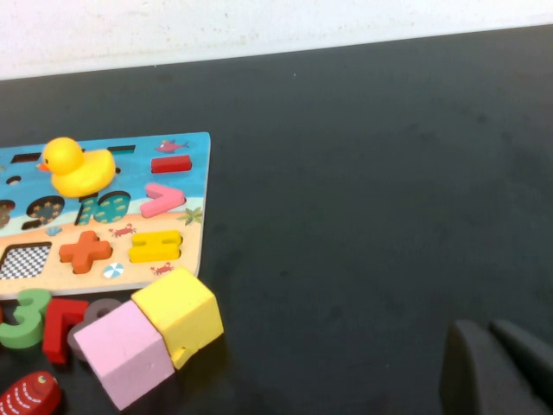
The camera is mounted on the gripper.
### camera to the board at x=195, y=146 distance pls
About 406 millimetres from the camera.

### Tell me how far into the scene the point at x=290, y=232 sits, measured from the camera.
That's 331 millimetres.

### Let me know the depth of the point at x=75, y=72.
Roughly 539 millimetres from the viewpoint.

### what depth is the point at x=36, y=88 at
That's 508 millimetres.

